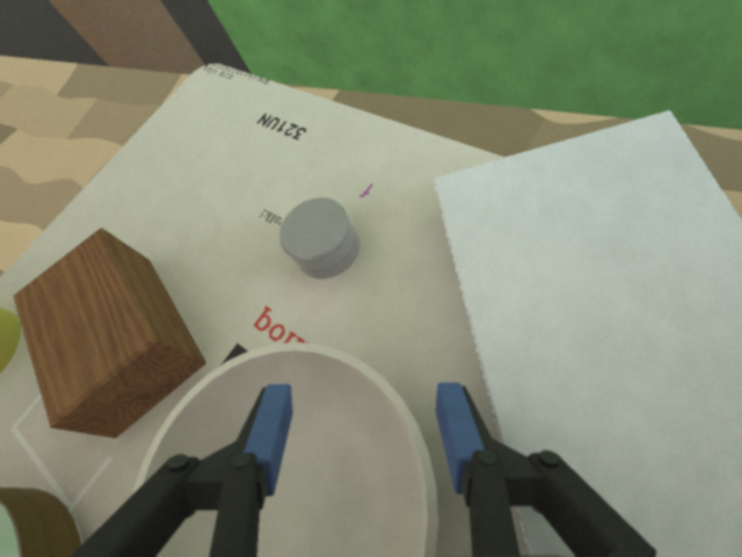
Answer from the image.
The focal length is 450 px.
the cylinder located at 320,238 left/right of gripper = left
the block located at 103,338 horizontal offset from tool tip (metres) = 0.103 left
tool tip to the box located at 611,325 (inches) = 3.2
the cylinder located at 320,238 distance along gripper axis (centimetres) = 6.3
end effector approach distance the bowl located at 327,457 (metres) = 0.011
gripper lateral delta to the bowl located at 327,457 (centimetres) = 1.4 left
